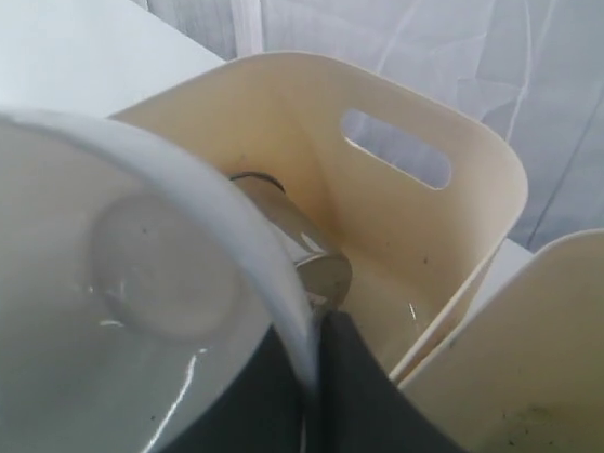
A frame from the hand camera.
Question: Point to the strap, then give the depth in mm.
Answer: The camera can't see the strap from here.

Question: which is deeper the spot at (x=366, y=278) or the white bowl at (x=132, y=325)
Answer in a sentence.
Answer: It's the spot at (x=366, y=278).

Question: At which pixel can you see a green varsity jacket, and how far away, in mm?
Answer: I don't see the green varsity jacket anywhere in the frame.

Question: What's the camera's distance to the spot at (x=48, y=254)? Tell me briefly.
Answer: About 154 mm.

